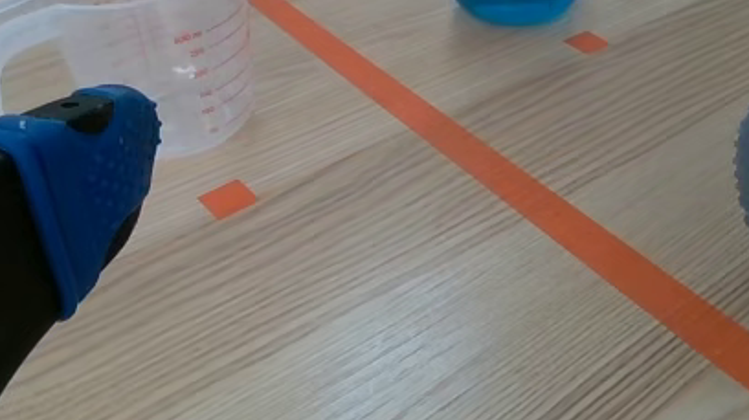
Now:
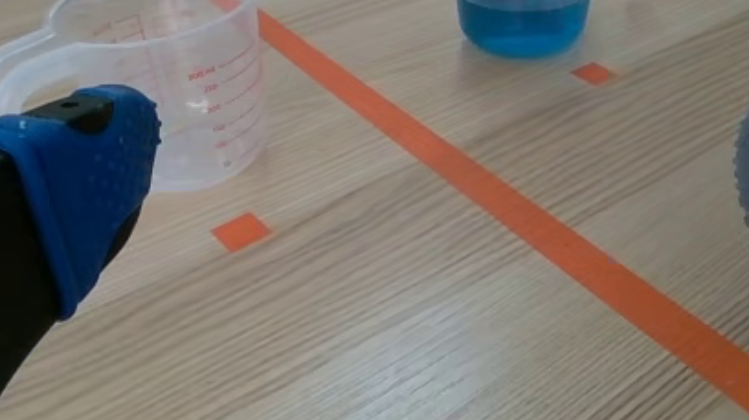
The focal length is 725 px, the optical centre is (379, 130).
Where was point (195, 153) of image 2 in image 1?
[181, 119]
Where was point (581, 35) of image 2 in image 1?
[574, 3]
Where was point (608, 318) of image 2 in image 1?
[598, 287]
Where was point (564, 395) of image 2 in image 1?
[553, 364]
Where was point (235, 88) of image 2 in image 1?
[223, 53]
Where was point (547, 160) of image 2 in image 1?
[539, 129]
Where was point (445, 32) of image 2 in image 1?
out of view
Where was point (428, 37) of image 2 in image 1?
[419, 4]
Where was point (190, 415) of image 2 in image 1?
[175, 382]
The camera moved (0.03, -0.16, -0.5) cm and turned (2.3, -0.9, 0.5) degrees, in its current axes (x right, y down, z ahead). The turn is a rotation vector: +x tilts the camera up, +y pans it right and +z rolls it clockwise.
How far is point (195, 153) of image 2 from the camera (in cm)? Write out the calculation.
Match in image 1: (181, 119)
Lens distortion: small
With the camera's turn undone = (181, 119) rotated by (-2.3, 0.9, -0.5) degrees = (193, 150)
Disparity in y = 150 - 153 = -3 px, too small to triangulate
Estimated depth ~ 32.7 cm
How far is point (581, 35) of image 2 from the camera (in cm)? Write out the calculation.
Match in image 1: (574, 3)
Lens distortion: small
With the camera's turn undone = (574, 3) rotated by (-2.3, 0.9, -0.5) degrees = (584, 31)
Disparity in y = 31 - 35 = -4 px, too small to triangulate
Estimated depth ~ 44.8 cm
